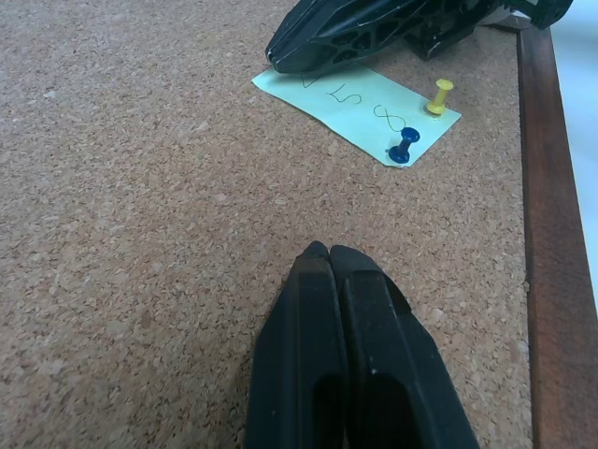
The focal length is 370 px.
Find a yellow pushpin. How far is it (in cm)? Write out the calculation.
Location: (439, 96)
Endpoints: (433, 114), (445, 79)
Span in the image = sqrt((445 - 433)^2 + (114 - 79)^2) = 37 px
Actual span ≈ 1.4 cm
Depth = focal length * actual span / span in the image = 370 * 1.4 / 37 = 14.0 cm
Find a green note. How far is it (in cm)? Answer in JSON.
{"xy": [359, 104], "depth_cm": 15.4}
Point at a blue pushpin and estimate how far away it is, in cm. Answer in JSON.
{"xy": [404, 147], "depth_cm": 13.1}
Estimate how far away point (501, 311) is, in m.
0.10
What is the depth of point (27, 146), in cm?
12.3
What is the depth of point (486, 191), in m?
0.13
